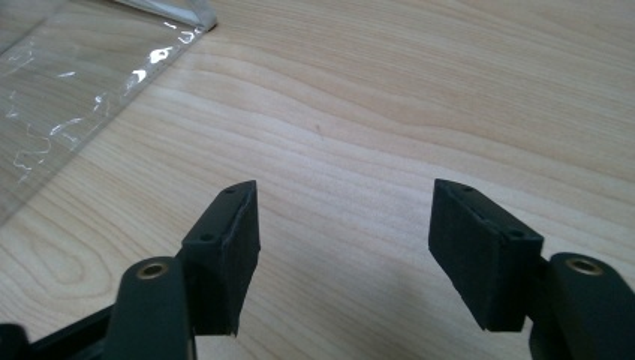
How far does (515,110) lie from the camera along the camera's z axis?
6.26 inches

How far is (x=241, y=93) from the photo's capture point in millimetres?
174

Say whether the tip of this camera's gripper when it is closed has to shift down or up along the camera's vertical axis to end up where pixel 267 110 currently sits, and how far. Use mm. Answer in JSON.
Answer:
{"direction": "up", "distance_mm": 42}

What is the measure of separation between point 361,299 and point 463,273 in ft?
0.16

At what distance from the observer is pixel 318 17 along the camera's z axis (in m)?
0.20

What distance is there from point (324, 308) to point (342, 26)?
0.16 metres

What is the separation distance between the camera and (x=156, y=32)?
8.10 inches

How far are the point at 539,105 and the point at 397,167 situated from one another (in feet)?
0.27

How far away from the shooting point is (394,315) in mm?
115

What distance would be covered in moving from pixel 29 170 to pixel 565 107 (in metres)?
0.26

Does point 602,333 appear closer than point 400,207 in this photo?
Yes

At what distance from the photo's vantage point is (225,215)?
0.249 ft

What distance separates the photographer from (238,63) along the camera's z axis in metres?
0.19

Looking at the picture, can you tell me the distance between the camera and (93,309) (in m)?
0.12

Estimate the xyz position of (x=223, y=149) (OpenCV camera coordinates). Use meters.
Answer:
(-0.045, -0.015, 0.156)

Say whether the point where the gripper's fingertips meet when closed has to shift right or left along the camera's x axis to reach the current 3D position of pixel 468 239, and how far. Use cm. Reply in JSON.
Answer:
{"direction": "right", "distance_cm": 2.7}

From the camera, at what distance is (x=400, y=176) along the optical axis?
0.471 ft

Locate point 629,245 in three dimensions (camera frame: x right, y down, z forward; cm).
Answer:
(11.9, 2.5, 12.4)

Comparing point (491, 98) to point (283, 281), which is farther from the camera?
point (491, 98)

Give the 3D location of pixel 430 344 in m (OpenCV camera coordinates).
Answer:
(0.039, 0.056, 0.110)

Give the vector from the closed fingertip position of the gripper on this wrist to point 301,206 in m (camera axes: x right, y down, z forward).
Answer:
(-0.015, 0.005, 0.026)

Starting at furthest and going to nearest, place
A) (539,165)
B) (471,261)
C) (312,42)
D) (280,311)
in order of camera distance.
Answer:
(312,42) > (539,165) > (280,311) > (471,261)

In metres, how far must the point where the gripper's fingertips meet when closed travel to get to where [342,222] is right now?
0.02

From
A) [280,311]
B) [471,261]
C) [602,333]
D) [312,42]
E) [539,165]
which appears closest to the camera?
[602,333]

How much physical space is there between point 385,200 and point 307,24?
0.417 ft

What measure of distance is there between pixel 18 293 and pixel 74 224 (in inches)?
1.20

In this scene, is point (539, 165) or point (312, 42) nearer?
point (539, 165)
